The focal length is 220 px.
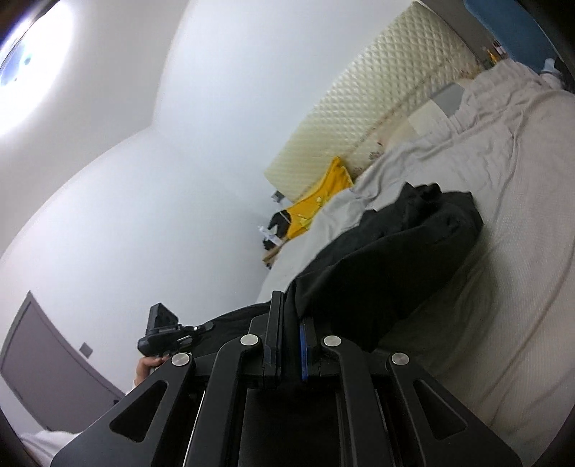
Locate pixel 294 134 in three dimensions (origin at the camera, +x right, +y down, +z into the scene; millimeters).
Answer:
(61, -736, 1424)

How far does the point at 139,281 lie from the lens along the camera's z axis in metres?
1.355

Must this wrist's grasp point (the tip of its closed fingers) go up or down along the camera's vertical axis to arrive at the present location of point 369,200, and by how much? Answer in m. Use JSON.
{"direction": "up", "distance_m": 0.198}

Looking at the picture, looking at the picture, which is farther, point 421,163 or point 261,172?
point 261,172

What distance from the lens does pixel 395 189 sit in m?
0.732

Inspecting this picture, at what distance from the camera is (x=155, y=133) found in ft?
6.288

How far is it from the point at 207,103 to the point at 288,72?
0.805m

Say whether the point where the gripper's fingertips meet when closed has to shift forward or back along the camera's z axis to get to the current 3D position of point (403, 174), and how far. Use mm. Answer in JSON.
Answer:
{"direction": "forward", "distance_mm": 606}

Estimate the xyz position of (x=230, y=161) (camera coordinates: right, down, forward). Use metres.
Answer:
(-0.519, -0.737, 1.929)

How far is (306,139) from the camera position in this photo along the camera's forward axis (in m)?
1.407

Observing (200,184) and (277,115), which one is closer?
(277,115)

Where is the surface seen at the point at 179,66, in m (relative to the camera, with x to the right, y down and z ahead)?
(-0.943, -1.530, 1.329)

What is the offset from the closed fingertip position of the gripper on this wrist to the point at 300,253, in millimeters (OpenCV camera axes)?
(78, 34, 1049)

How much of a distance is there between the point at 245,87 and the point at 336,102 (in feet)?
2.376

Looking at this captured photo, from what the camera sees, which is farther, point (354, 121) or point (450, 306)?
point (354, 121)

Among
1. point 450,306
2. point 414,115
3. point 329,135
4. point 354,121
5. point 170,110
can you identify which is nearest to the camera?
point 450,306

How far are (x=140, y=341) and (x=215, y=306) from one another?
1305 mm

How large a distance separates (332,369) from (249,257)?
75.66 inches

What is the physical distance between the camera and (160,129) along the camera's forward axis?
1910 mm

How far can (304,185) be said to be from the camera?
1.656m

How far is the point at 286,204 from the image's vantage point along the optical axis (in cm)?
203.3

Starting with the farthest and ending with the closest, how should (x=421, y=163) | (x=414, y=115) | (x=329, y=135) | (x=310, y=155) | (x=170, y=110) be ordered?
(x=170, y=110) → (x=310, y=155) → (x=329, y=135) → (x=414, y=115) → (x=421, y=163)

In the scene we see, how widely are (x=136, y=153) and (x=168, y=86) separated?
0.736m

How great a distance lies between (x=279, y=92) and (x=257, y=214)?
1.218 meters

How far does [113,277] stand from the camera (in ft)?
4.070

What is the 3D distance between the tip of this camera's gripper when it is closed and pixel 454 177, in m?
0.608

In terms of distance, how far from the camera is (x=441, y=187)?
0.498 metres
